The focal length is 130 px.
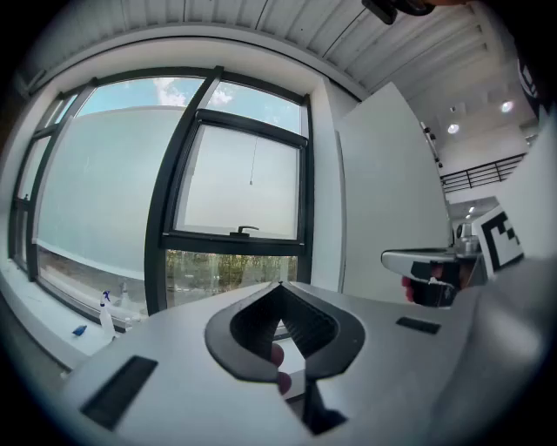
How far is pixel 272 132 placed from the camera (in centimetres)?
84.8

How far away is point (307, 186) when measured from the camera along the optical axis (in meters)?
0.92

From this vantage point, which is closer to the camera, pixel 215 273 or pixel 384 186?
pixel 384 186

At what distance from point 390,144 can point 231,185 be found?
87.3 cm

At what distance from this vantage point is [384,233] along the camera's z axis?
1.405 ft

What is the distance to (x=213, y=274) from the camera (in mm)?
738

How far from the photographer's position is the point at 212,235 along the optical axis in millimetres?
688

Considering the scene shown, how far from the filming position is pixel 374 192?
482mm

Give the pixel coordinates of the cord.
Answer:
[251, 161]

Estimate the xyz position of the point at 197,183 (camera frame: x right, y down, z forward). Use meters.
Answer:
(-0.502, -0.235, 0.723)

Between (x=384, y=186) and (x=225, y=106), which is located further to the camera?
(x=225, y=106)

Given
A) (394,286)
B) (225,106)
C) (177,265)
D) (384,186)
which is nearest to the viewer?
(394,286)

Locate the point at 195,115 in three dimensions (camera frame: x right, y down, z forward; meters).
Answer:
(-0.548, -0.695, 0.634)

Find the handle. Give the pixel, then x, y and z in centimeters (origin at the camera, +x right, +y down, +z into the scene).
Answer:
[240,231], at (-23.3, 6.1, 77.7)

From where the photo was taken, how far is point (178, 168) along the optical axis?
610mm

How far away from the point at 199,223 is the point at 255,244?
1.172ft

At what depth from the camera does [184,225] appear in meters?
0.68

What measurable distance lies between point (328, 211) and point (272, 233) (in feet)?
1.27

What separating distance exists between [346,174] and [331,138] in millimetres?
331
